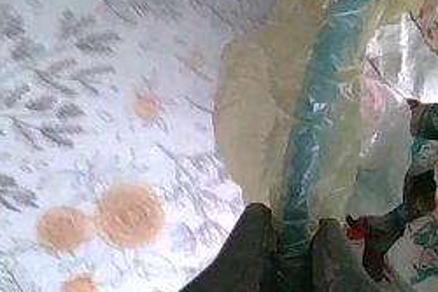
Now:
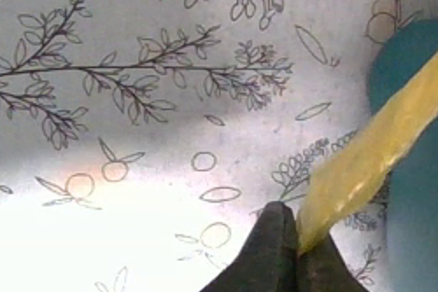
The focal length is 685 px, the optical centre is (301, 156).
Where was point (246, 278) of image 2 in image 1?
on the gripper
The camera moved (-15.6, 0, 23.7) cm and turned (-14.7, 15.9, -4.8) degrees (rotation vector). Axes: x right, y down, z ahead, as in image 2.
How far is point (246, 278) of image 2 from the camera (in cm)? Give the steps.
In image 1: it moves with the camera, so can't triangulate
Estimated depth ≈ 10.3 cm
